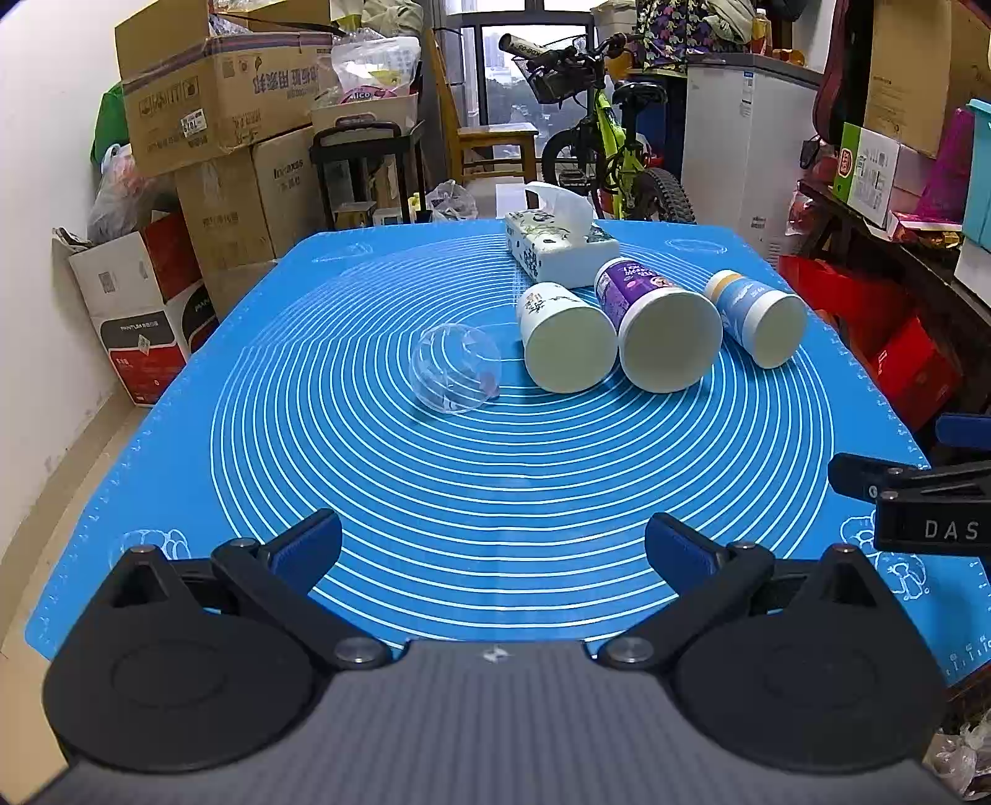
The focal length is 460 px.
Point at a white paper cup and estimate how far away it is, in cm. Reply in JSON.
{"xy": [569, 339], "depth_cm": 31.1}
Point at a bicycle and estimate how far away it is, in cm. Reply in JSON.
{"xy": [604, 140], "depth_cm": 121.5}
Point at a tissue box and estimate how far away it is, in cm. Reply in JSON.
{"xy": [552, 252], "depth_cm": 42.7}
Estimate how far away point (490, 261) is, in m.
0.527
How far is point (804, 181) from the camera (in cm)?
98.4
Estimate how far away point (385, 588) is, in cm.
22.1
